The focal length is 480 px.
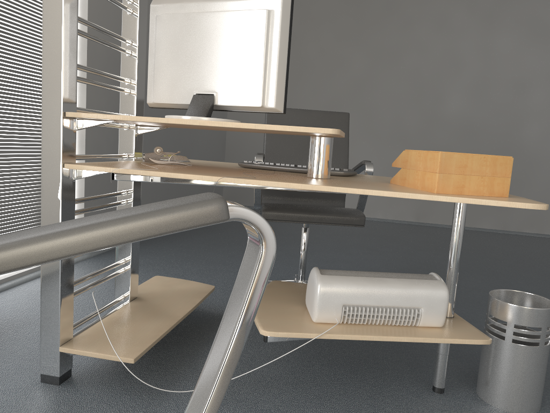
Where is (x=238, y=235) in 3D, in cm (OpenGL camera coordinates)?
(-33, -26, -428)

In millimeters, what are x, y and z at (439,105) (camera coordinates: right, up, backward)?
(1914, 1177, -5538)

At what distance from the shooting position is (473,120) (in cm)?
549

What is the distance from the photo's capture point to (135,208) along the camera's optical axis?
396 mm

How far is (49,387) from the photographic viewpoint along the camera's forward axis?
1.55m

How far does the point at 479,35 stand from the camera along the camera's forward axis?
5374 millimetres

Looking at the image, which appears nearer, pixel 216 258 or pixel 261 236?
pixel 261 236

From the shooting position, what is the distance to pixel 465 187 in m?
1.33

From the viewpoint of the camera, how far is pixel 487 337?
150 centimetres

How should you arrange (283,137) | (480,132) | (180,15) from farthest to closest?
(480,132)
(283,137)
(180,15)

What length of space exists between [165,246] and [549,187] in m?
4.37

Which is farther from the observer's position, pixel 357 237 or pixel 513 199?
pixel 357 237

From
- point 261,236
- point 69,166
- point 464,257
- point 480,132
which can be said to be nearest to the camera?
point 261,236

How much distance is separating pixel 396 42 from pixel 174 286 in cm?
443

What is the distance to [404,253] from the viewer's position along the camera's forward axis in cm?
402

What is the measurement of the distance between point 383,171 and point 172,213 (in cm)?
555

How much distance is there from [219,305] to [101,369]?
2.70 feet

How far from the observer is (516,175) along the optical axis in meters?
5.47

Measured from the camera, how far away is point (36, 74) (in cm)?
267

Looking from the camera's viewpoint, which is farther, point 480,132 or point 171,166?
point 480,132

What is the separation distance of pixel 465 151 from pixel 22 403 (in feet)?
17.1

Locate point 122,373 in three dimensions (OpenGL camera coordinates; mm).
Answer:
(-538, -587, -1677)

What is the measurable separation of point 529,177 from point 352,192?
4.95 metres
